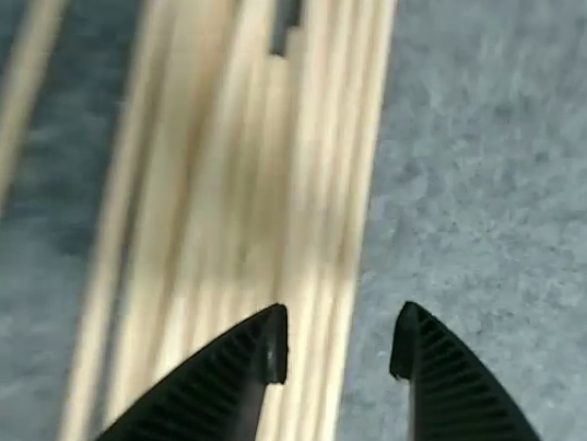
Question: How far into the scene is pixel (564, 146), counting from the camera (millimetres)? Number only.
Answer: 149

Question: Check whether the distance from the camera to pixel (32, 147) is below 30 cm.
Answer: Yes

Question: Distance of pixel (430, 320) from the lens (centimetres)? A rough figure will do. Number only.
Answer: 11

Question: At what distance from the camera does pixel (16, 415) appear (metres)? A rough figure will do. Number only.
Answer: 0.14

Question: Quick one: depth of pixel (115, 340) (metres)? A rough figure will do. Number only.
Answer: 0.14

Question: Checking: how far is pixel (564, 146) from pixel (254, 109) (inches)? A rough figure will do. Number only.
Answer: 4

